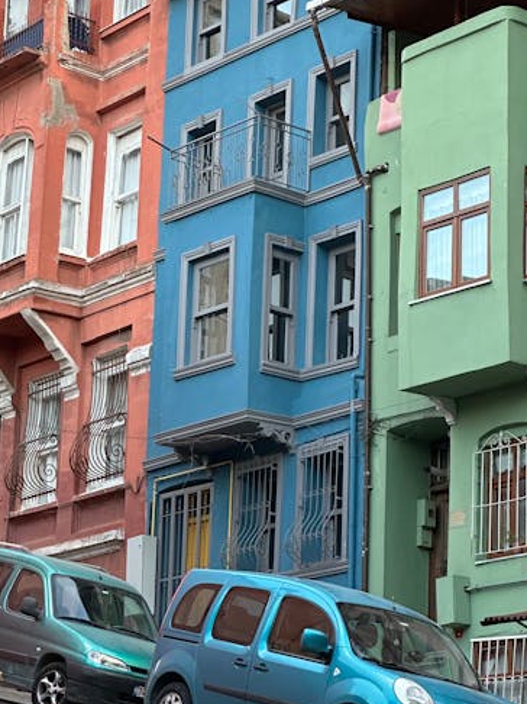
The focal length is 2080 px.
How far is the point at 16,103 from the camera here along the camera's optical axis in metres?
36.2

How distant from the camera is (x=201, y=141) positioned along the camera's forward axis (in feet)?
107

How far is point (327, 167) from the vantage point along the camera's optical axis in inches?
1212

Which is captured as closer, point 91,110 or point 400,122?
point 400,122

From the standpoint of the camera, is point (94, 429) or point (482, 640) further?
point (94, 429)

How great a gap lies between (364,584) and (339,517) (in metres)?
1.28

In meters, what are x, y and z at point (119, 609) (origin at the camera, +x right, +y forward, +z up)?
(-1.79, 25.95, -3.20)

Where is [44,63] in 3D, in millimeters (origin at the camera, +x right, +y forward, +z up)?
(-3726, 35423, 4907)

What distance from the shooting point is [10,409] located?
36229 mm

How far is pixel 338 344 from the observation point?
30304 millimetres

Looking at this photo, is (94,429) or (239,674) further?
(94,429)

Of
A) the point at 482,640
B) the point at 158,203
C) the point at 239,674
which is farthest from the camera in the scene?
the point at 158,203

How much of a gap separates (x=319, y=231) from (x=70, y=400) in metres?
6.30

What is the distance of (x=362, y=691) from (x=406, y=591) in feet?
30.3

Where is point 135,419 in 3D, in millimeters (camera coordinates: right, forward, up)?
(-2031, 33053, -1067)

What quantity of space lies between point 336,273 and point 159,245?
12.3 feet

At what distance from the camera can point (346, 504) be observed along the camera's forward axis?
28842 millimetres

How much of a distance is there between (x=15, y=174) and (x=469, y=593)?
13488 millimetres

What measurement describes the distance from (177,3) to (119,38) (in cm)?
166

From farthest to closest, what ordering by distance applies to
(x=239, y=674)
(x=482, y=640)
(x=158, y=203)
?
(x=158, y=203)
(x=482, y=640)
(x=239, y=674)

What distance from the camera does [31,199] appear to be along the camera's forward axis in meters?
35.2

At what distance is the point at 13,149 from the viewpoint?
36370 millimetres

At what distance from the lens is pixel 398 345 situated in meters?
27.8
